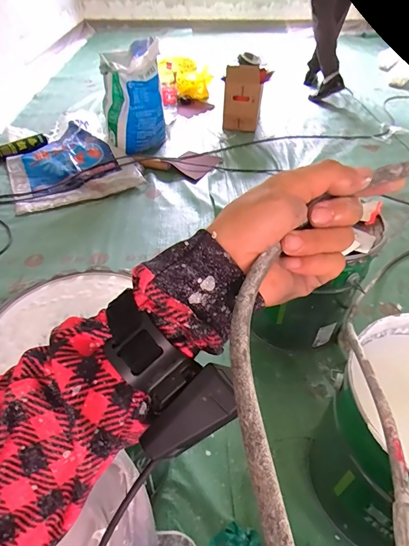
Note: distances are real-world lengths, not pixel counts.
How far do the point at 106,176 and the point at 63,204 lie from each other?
22.8 centimetres

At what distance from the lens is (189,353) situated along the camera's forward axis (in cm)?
22.7

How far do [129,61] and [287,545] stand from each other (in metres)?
1.830

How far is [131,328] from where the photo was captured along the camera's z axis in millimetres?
216

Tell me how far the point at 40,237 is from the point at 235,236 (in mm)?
1198

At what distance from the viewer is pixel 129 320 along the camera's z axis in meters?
0.220

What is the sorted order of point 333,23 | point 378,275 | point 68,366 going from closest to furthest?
point 68,366
point 378,275
point 333,23

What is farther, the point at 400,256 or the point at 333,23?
the point at 333,23

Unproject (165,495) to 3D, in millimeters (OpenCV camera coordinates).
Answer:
(-76, 426, 671)

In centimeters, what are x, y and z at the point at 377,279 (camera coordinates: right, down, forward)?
(54.1, 2.0, 111.5)

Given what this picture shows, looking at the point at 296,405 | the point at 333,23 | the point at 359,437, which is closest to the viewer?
the point at 359,437

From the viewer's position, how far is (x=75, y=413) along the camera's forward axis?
0.643 feet

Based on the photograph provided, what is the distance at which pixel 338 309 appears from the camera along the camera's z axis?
0.842 meters

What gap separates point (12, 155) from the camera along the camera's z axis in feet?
5.390

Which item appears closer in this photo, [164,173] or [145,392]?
[145,392]

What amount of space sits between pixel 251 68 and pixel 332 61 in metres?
0.741

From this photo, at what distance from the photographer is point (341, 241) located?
23.6 centimetres

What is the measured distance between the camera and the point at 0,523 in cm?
20.0

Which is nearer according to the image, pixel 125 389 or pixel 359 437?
pixel 125 389

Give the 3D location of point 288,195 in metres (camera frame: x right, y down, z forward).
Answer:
(0.051, -0.047, 0.218)

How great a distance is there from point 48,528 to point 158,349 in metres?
0.124

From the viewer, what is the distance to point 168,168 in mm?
1600

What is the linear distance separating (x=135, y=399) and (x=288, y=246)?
137mm
